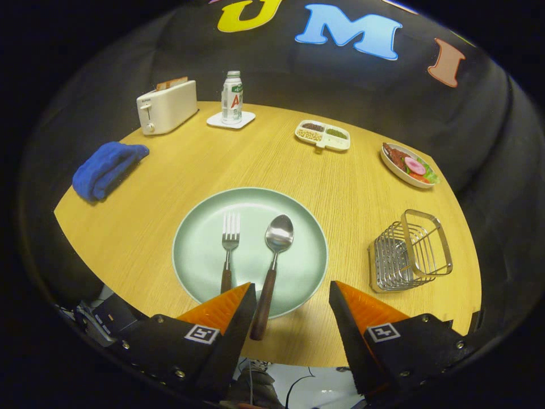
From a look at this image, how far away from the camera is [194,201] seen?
0.292 m

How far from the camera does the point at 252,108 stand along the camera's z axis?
25.02 inches

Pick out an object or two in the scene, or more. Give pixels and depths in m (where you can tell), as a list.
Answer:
- fork (230, 241): 0.240 m
- spoon (275, 250): 0.237 m
- wire cutlery holder (410, 251)
- white coaster (247, 118): 0.522 m
- blue cloth (107, 168)
- white toaster (166, 107): 0.392 m

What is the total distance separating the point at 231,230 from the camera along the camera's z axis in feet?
0.830

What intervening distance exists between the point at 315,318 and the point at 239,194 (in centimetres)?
22.9

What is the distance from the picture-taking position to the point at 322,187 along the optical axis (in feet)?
1.123

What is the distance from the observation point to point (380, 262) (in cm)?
21.4

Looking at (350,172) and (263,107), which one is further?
(263,107)

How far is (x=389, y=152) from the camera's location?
1.419 feet

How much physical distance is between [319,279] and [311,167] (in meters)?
0.269

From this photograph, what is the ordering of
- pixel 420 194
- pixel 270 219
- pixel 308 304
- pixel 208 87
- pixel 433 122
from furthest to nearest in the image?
1. pixel 208 87
2. pixel 433 122
3. pixel 420 194
4. pixel 270 219
5. pixel 308 304

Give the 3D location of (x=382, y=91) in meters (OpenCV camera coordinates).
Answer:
(0.363, -0.460, 0.444)

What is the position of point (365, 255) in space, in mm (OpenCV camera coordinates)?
(140, 88, 248)

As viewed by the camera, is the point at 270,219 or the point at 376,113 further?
the point at 376,113

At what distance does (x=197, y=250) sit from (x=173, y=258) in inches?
1.57

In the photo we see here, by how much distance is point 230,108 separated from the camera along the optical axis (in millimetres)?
462

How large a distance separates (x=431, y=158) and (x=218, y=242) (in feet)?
2.732

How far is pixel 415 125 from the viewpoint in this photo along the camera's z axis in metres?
0.481
